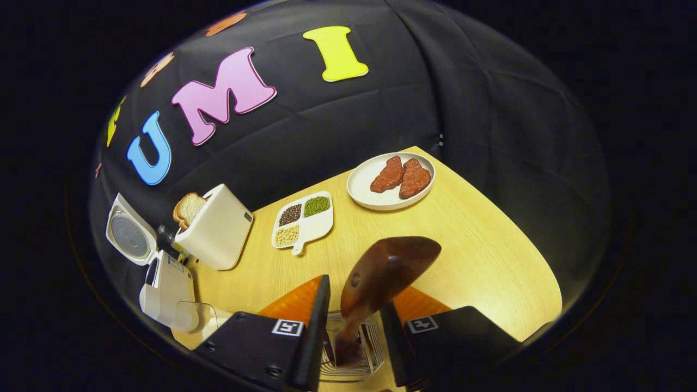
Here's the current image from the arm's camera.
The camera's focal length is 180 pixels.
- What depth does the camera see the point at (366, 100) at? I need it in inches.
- 19.6 in from the camera.
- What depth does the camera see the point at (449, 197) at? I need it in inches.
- 11.6 in from the camera.
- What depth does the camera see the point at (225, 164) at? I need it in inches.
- 18.9 in from the camera.
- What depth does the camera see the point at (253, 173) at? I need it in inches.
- 21.0 in from the camera.
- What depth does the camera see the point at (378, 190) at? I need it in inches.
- 14.4 in from the camera.
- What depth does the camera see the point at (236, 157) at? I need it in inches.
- 19.0 in from the camera.
